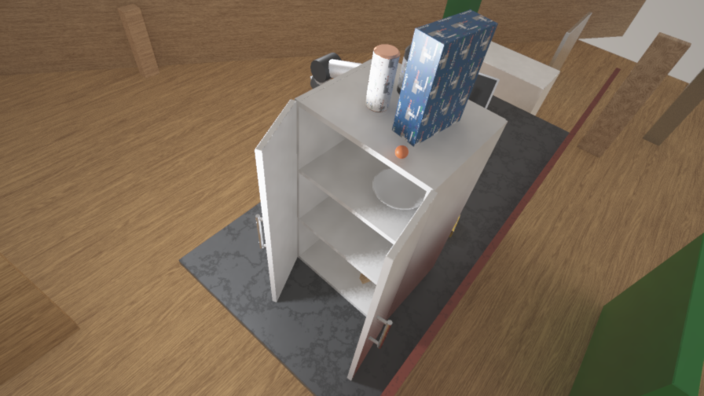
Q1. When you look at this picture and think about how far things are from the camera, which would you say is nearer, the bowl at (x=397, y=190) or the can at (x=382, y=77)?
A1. The can.

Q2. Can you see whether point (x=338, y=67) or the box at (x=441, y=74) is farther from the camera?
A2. Point (x=338, y=67).

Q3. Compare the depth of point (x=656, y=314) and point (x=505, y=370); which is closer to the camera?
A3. Point (x=656, y=314).

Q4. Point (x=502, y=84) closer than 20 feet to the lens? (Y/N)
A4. Y.

